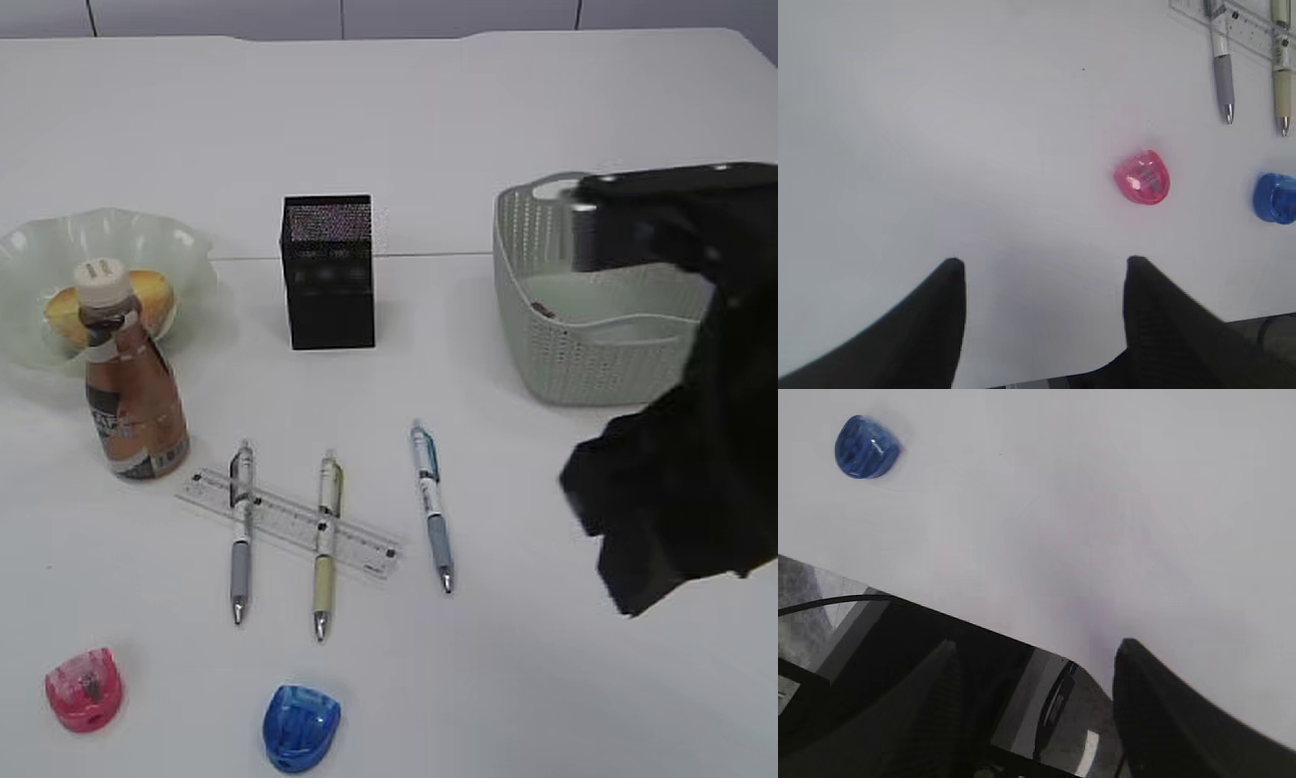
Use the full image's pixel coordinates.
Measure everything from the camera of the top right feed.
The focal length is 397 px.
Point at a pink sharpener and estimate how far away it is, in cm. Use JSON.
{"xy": [1143, 176], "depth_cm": 31.2}
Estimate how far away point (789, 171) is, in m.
0.285
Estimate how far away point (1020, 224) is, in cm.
31.3
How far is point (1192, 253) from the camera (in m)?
0.338
